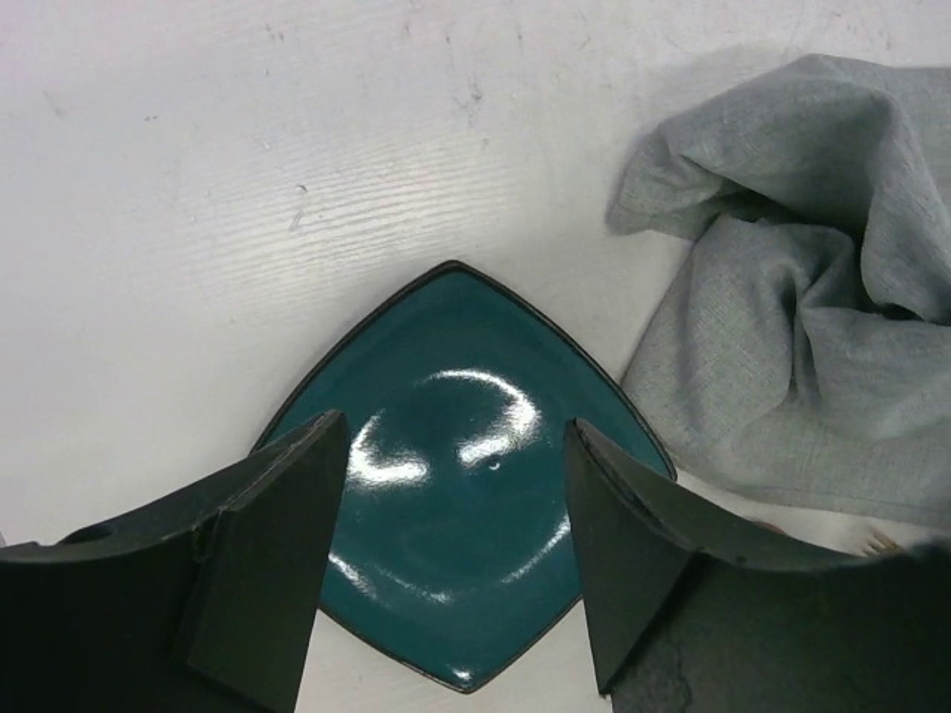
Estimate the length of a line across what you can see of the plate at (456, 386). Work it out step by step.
Real span ≈ 18.5 cm
Edges: (323, 607), (581, 349)
Apparent span = √((581 - 323)² + (607 - 349)²) = 365 px
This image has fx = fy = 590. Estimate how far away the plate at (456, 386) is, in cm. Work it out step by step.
Distance from the camera = focal length · real span / apparent span = 590 · 18.5 / 365 = 29.9 cm
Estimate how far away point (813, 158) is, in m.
0.228
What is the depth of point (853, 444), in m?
0.340
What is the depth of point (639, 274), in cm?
30.7
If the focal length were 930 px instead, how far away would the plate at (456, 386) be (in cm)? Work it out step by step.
Distance from the camera = focal length · real span / apparent span = 930 · 18.5 / 365 = 47.1 cm
